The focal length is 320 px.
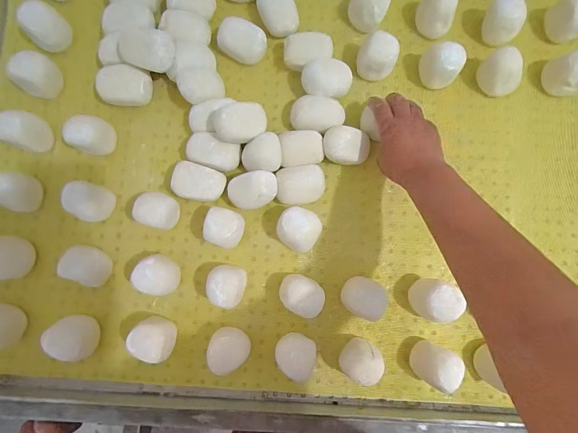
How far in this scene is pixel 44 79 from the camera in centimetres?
46.4

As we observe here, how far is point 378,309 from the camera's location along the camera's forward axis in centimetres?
42.9

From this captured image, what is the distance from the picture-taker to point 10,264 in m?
0.45

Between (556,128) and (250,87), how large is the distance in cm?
49.4

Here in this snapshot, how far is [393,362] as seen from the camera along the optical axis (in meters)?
0.47

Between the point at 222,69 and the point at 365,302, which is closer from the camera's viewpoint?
the point at 365,302

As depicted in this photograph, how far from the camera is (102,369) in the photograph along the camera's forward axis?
46.0cm

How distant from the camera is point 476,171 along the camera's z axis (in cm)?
49.8

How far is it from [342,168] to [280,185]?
0.340 feet

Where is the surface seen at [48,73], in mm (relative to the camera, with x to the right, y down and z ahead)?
(-352, -209, 465)

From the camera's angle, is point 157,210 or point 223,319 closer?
point 157,210

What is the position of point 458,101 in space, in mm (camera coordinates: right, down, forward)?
(270, -183, 507)

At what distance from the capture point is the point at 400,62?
522mm

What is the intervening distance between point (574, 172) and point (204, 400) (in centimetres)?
66.5

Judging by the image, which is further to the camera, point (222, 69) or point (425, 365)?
point (222, 69)

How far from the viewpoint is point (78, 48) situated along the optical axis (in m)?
0.52

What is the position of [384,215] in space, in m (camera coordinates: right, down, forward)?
(0.145, -0.001, 0.487)

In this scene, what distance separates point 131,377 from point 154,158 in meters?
0.32

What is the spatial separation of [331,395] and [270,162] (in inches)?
13.63

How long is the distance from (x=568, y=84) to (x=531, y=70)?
0.197ft

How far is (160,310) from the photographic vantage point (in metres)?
0.47
